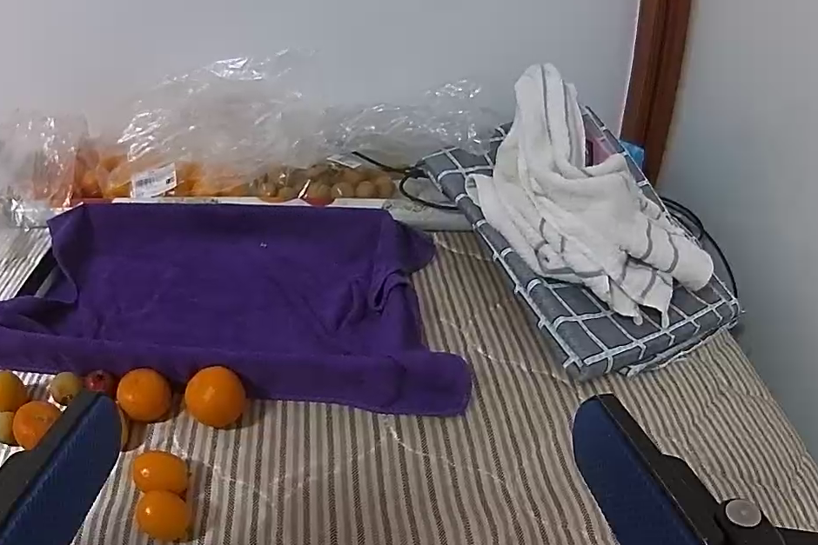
**Which way should the orange fruit at (213, 394) slide to get farther from the centre of the photo, right or left?**
left

**Compared with panning right, does panning the camera left carry less or more chance of the orange fruit at (213, 394) blocking the middle of the view?**
more

**If a pan meant to centre the white towel at (580, 221) went the right way but far too far, which edge of the view would the white towel at (580, 221) drift toward, right or left?**
left

